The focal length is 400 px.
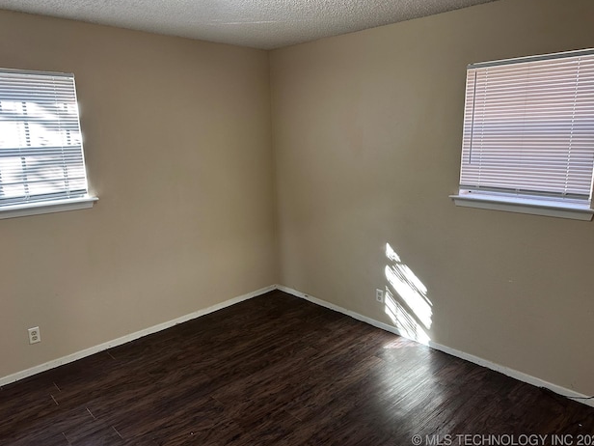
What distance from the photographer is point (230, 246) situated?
3966 millimetres

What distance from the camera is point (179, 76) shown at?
3358 millimetres

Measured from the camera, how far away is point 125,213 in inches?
127

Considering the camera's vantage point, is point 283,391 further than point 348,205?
No

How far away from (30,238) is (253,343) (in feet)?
5.85

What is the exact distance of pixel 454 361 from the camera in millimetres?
2944

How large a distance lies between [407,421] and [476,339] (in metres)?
0.91

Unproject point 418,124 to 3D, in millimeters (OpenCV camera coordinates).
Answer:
(895, -730, 2960)

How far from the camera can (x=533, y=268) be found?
8.35 feet

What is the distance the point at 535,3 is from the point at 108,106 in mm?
2900

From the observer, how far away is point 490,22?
250 cm

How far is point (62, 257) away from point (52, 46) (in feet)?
4.75

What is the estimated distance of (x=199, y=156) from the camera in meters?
3.58

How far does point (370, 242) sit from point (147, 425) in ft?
6.93

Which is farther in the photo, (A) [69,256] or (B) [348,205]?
(B) [348,205]

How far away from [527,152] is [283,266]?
102 inches

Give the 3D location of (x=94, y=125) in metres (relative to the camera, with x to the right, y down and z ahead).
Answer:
(-1.48, -0.72, 2.96)

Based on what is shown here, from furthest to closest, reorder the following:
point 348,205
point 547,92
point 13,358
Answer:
point 348,205 → point 13,358 → point 547,92

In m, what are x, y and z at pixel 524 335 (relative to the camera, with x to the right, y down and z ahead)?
(1.50, 0.74, 2.64)

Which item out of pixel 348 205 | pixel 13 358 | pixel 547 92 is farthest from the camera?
pixel 348 205

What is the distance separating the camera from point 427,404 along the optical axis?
248cm

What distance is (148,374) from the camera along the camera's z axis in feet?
9.48

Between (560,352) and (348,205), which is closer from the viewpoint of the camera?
(560,352)
